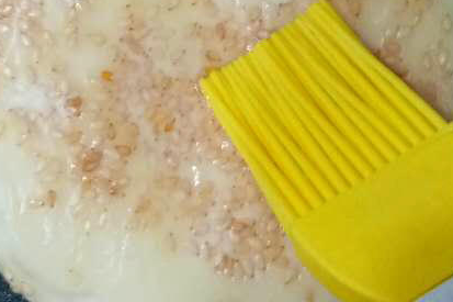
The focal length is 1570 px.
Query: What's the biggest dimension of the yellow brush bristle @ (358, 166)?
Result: 5.8 centimetres.
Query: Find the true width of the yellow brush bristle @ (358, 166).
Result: 3.7 centimetres wide.
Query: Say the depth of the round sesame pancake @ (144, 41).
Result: That's 32.7 centimetres.
